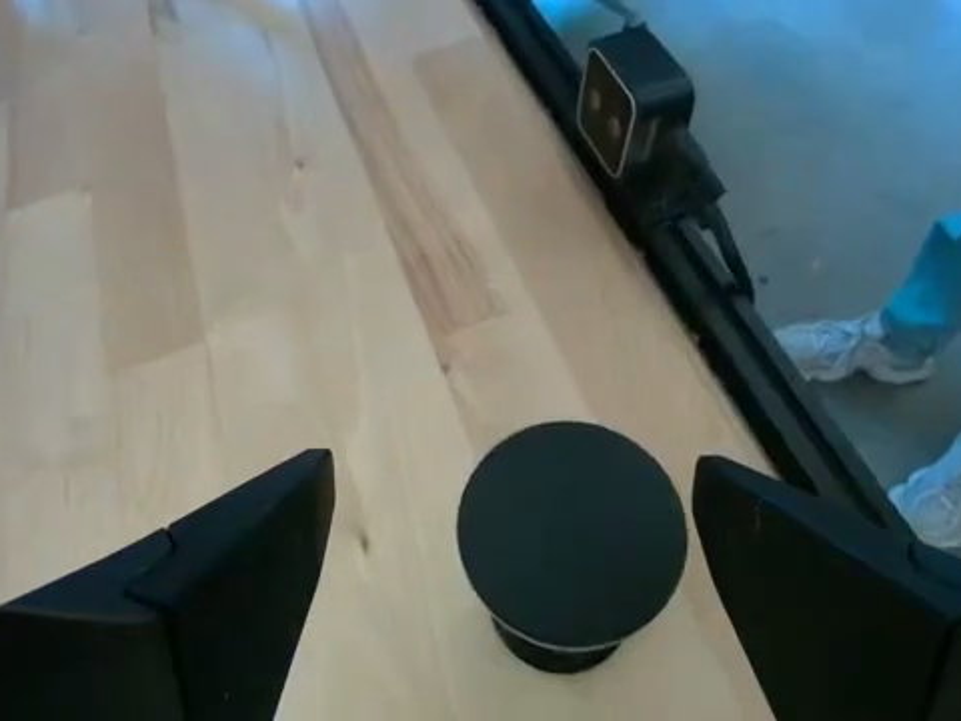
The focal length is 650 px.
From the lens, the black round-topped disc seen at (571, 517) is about 0.132 metres away.
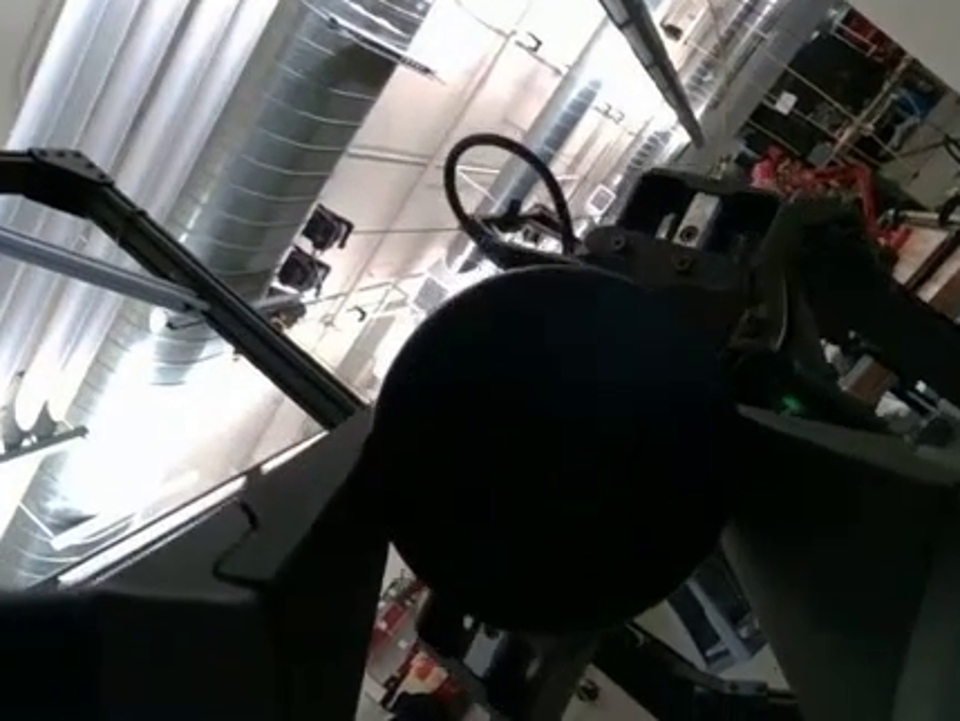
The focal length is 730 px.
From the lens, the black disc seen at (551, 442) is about 0.087 metres away.
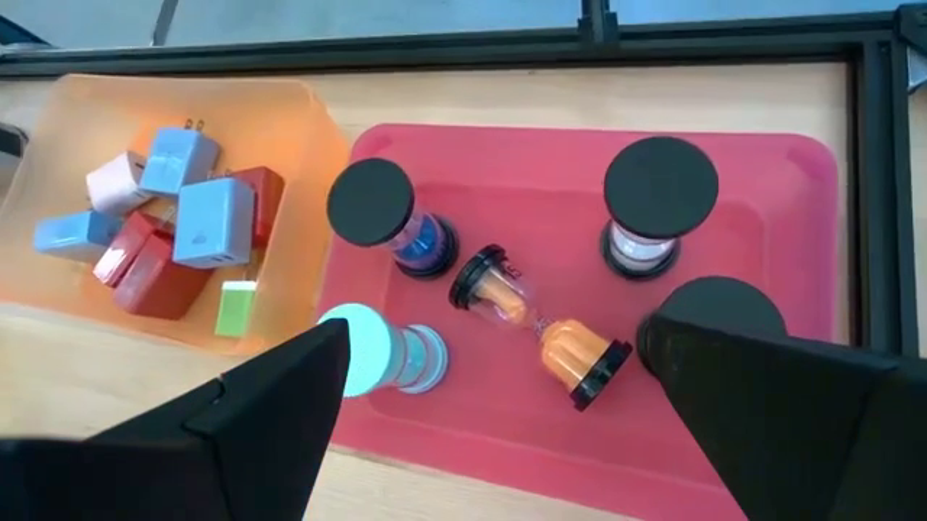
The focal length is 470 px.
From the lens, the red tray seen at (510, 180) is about 0.325 metres away.
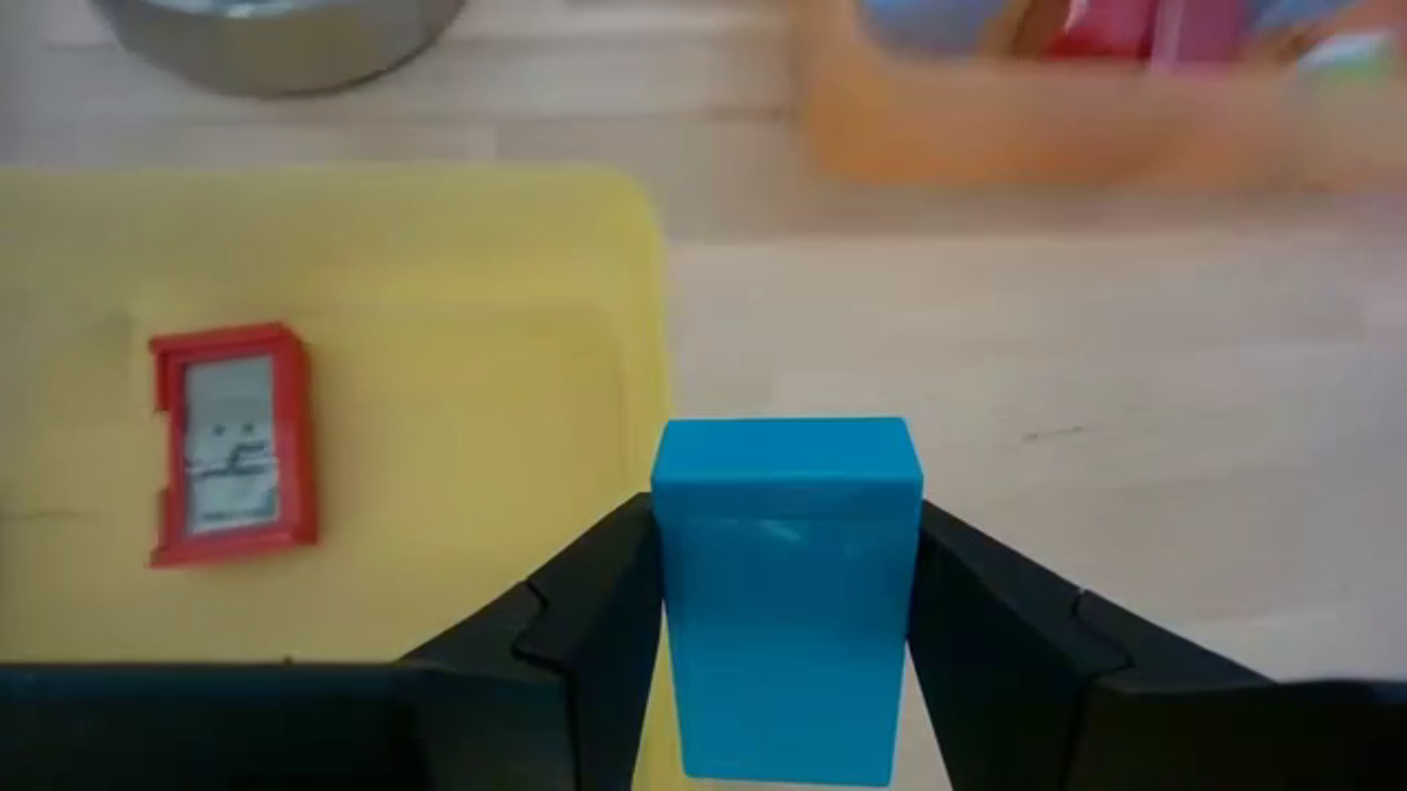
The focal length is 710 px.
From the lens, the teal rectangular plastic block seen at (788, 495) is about 0.089 metres away.
